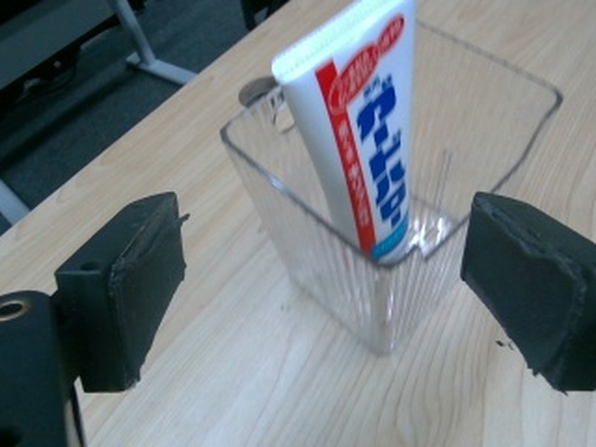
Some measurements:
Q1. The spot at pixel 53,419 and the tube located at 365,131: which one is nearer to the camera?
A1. The spot at pixel 53,419

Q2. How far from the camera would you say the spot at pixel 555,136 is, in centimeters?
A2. Approximately 28.4 centimeters

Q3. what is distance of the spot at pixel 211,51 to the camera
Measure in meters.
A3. Approximately 1.675 meters

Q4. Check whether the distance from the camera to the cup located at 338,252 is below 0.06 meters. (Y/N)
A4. N

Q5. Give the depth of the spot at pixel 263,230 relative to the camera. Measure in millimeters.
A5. Approximately 280 millimeters

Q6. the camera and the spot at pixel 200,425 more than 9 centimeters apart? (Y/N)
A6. Y

